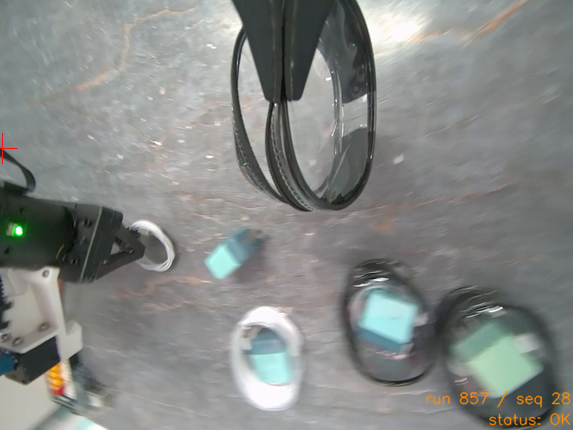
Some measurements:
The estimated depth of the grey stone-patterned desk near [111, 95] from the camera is 0.300 m.
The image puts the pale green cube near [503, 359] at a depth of 0.191 m.
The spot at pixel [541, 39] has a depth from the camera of 0.179 m.
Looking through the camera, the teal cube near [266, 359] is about 0.264 m away.
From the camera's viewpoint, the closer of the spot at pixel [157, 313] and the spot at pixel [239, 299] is the spot at pixel [239, 299].
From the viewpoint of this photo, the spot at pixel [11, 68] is 0.342 m away.
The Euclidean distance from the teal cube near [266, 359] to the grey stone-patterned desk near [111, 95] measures 0.350 m.
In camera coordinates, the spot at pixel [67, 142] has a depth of 0.336 m.
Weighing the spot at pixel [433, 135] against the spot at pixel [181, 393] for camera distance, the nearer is the spot at pixel [433, 135].
